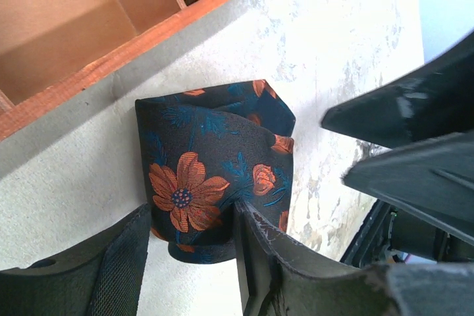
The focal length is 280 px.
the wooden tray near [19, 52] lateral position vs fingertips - left: 8.0 cm
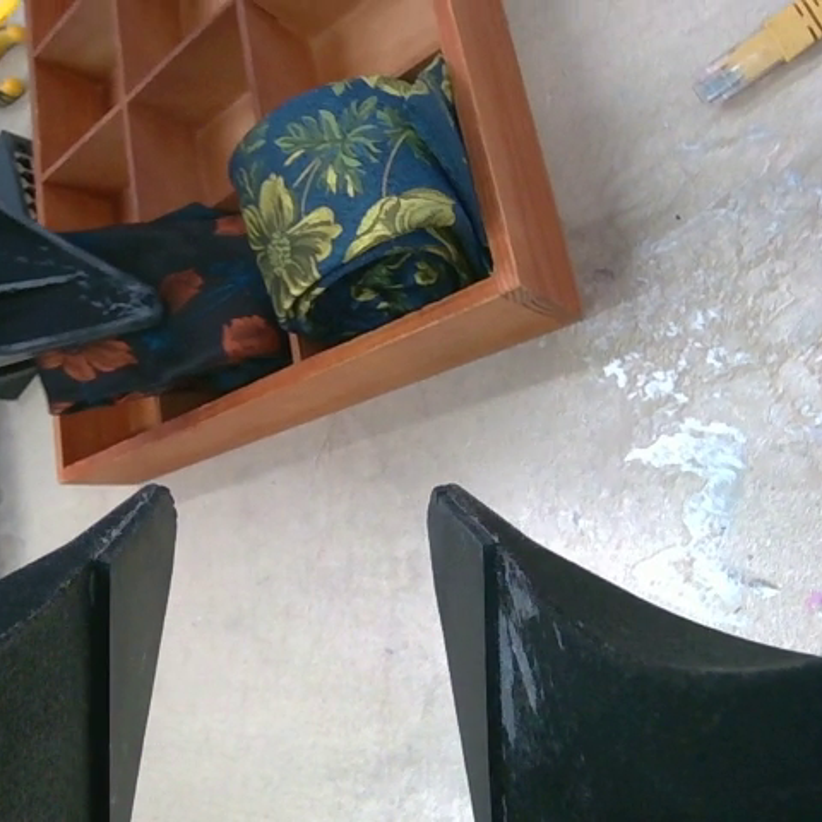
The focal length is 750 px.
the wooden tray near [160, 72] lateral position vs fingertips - left: 6.7 cm
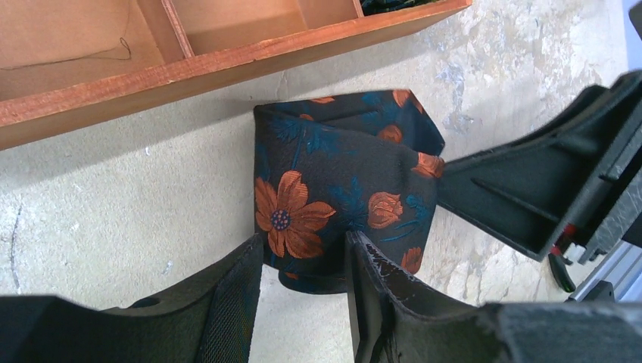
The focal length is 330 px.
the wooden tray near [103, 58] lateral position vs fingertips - left: 9.1 cm
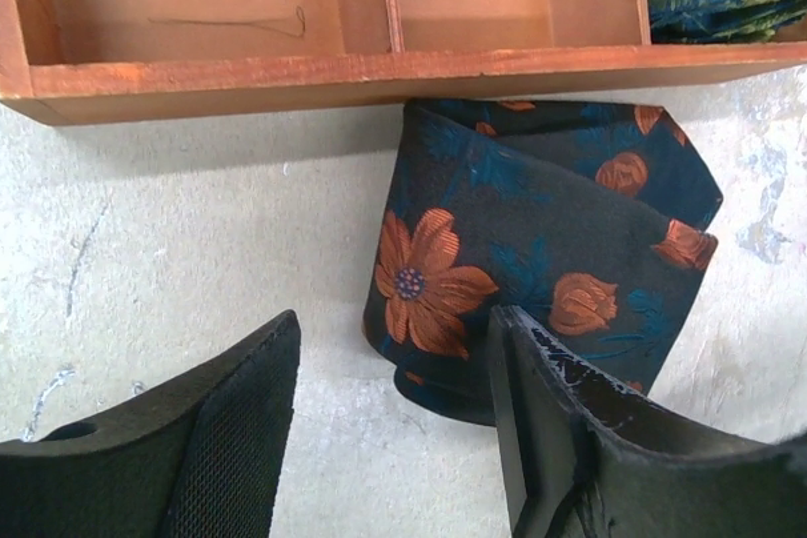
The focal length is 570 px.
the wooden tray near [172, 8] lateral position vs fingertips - left: 6.9 cm
